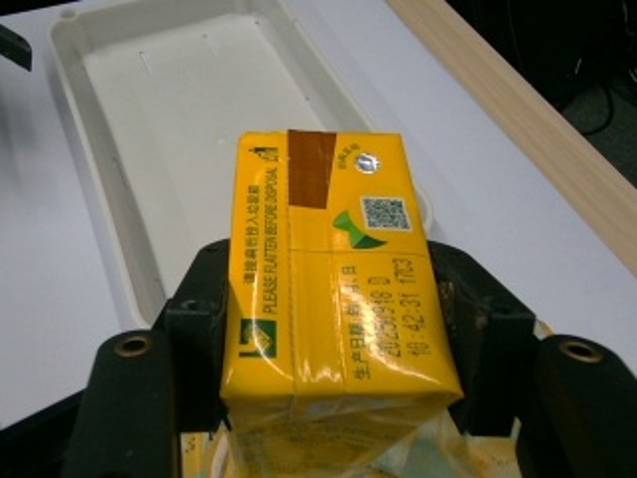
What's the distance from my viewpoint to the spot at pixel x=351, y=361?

Somewhere near 0.074 m.

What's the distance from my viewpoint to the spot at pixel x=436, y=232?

Somewhere near 0.341 m.

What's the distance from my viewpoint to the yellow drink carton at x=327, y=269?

Somewhere near 0.083 m.

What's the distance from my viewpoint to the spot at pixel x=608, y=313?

Somewhere near 0.322 m.

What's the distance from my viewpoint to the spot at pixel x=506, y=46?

Somewhere near 1.342 m.

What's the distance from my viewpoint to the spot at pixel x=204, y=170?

Somewhere near 0.345 m.

